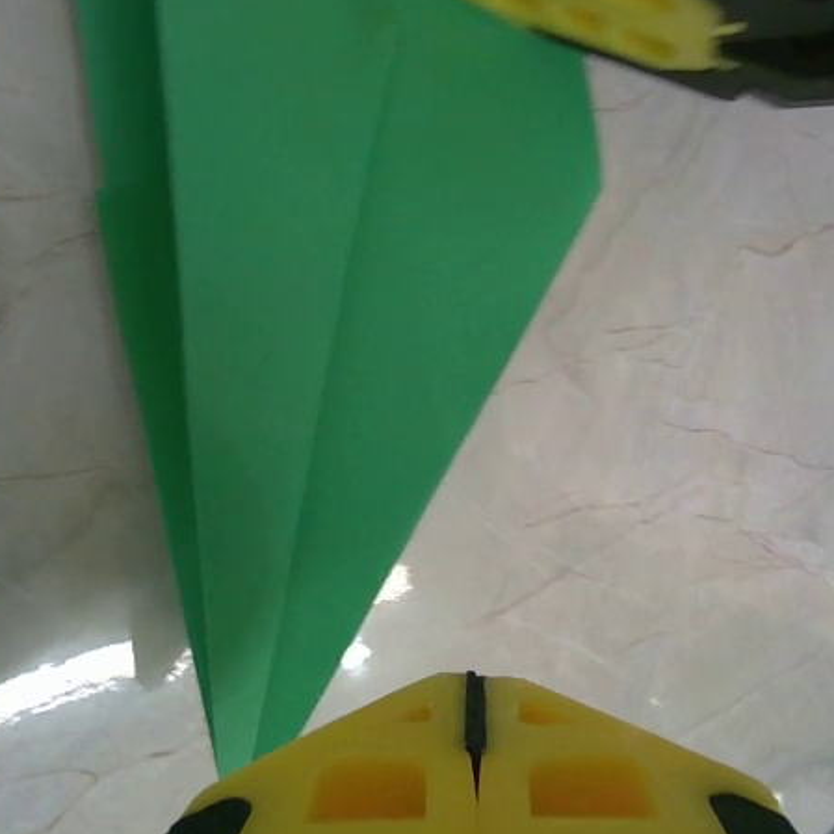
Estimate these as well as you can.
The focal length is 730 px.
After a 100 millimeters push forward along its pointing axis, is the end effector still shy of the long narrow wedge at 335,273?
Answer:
Nope
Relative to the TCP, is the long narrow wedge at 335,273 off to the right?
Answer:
Nope
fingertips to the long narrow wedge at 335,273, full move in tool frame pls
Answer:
24 millimeters to the left, then 44 millimeters up, then 56 millimeters forward
